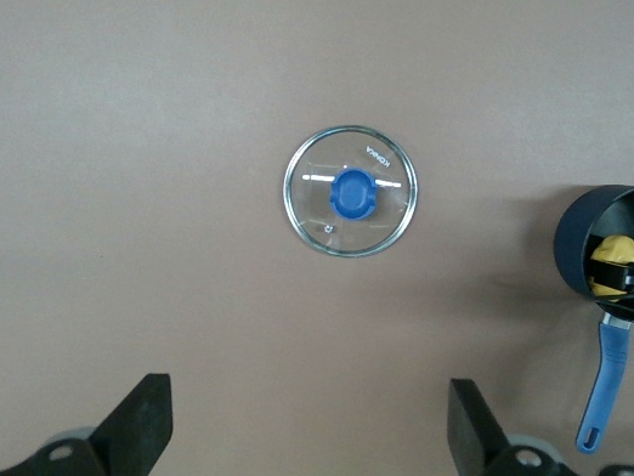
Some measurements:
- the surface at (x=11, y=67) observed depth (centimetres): 59.2
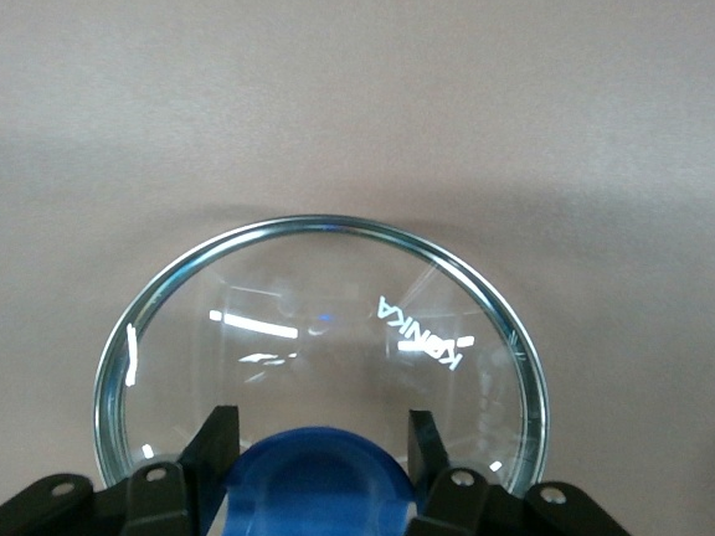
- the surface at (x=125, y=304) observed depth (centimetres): 24.2
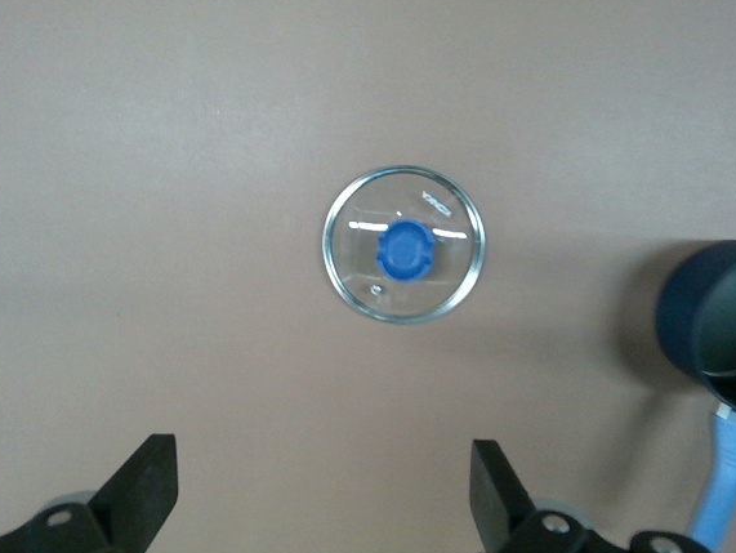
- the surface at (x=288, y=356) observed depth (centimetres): 57.5
